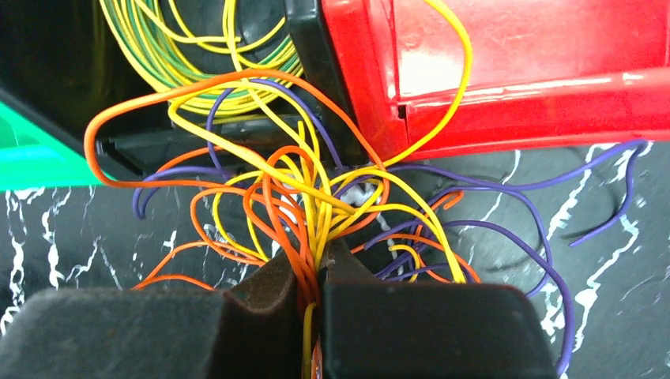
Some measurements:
Prompt: the depth at the black bin seen at (47, 71)?
[A] 212 millimetres
[B] 78 millimetres
[C] 128 millimetres
[D] 47 millimetres
Response: C

Prompt: Say which is nearer to the lens: the desk seen at (71, 253) or the surface at (135, 90).
[A] the surface at (135, 90)
[B] the desk seen at (71, 253)
Response: A

Prompt: How far does the surface at (22, 105) lie from the point of view of this shot?
[A] 59 millimetres
[B] 236 millimetres
[C] 118 millimetres
[D] 472 millimetres
Response: C

Prompt: What's the camera depth reading for the surface at (578, 174)?
[A] 99 millimetres
[B] 141 millimetres
Response: B

Prompt: farther from camera: the surface at (187, 242) than the surface at (423, 236)?
[A] No
[B] Yes
Response: B

Prompt: quick q: the surface at (19, 327) under 17 millimetres from the cam?
[A] Yes
[B] No
Response: B

Prompt: Is the surface at (311, 136) less than 70 millimetres away from where the picture was taken?
[A] No
[B] Yes
Response: A

Prompt: From the desk seen at (71, 253), how far is the black bin seen at (47, 71)?
[A] 306 millimetres
[B] 148 millimetres
Response: B

